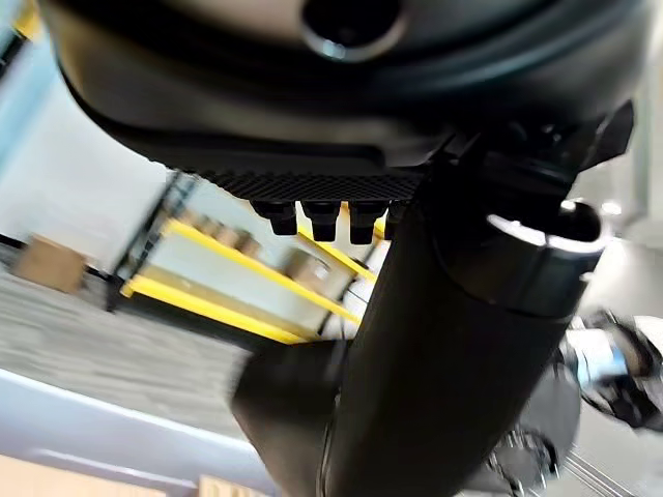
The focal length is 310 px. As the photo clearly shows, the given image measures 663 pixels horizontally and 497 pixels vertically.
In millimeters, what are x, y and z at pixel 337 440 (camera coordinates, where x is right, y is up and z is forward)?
(-1, -55, 98)

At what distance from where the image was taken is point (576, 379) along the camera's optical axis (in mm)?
254

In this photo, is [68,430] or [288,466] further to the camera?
[68,430]

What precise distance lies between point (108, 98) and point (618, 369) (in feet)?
1.20

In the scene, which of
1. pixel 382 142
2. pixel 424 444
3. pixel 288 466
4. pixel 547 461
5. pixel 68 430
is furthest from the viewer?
pixel 68 430

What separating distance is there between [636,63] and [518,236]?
0.04m

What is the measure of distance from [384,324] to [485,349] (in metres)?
0.02

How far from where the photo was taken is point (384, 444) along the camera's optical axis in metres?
0.09

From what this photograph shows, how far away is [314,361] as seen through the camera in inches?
6.71

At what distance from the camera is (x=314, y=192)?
0.09 meters

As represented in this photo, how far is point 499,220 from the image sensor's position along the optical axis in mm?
61

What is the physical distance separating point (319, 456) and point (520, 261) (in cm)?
13.8

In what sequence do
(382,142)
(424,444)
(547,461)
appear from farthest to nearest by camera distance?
(547,461) > (424,444) > (382,142)

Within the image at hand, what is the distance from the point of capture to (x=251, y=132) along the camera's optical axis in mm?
61

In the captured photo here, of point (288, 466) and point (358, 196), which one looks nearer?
point (358, 196)

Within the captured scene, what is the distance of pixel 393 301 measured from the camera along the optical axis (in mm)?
74

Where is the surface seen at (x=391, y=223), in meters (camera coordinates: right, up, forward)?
(0.020, 0.016, 0.124)

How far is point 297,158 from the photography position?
2.56 inches

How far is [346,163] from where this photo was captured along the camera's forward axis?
0.07 meters

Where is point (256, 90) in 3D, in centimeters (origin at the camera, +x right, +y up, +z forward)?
(-1.5, 3.2, 5.8)

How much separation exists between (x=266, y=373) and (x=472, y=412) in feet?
0.46

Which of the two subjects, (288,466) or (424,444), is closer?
(424,444)

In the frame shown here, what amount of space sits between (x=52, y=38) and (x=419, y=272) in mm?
83
